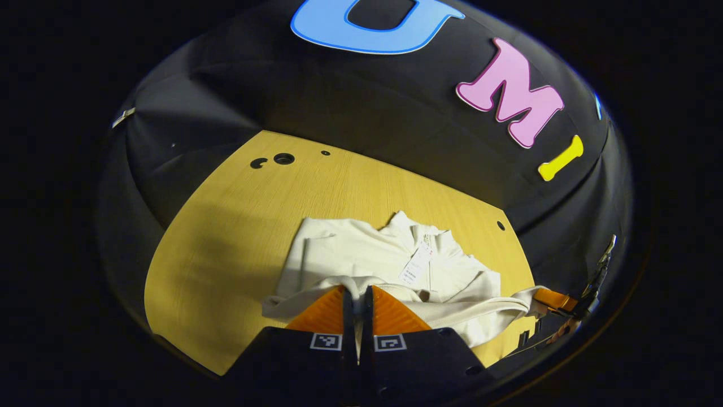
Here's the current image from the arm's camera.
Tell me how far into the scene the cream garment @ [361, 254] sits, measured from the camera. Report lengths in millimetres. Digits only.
301
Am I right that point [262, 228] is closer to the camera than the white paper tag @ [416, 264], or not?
Yes
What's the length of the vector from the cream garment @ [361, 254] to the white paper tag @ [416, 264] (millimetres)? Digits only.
114
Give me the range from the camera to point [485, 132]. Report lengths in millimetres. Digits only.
361
